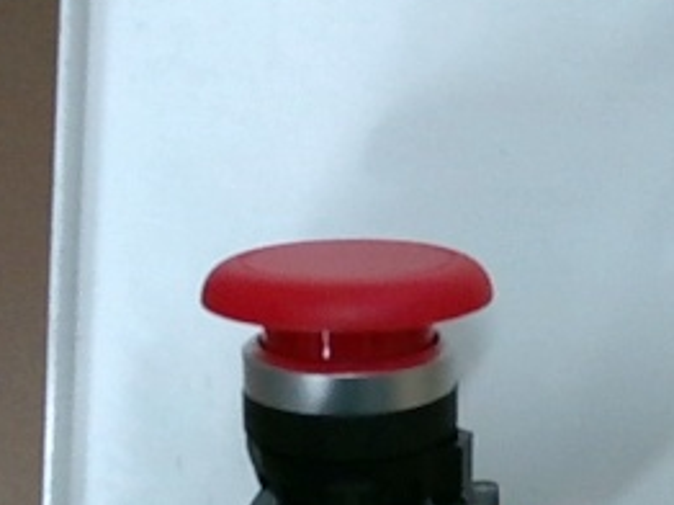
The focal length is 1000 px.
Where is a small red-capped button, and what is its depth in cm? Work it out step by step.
Position in the image: (361, 302)
Opposite edges: (207, 305), (482, 305)
Size in the image = 482 - 207 = 275 px
Real size: about 3.7 cm
Distance = focal length * real size / size in the image = 1000 * 3.7 / 275 = 13.5 cm
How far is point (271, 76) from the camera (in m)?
0.201
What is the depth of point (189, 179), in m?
0.204
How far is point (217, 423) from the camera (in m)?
0.209
